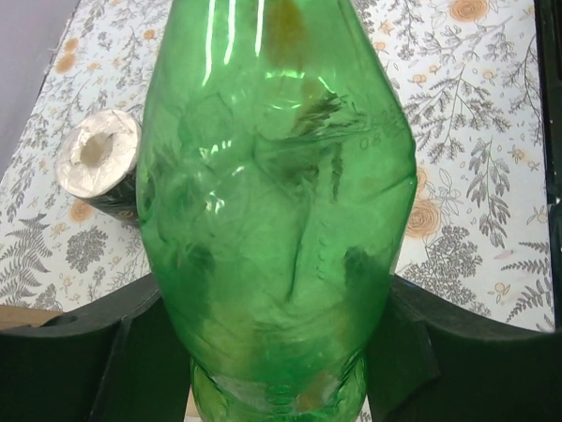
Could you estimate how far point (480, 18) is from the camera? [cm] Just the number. 40.6
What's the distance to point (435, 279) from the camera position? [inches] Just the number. 12.8
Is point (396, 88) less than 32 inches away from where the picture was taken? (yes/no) Yes
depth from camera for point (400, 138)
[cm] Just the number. 7.3
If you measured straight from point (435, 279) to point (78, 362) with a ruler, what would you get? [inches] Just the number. 12.6
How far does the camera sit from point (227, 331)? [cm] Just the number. 7.0
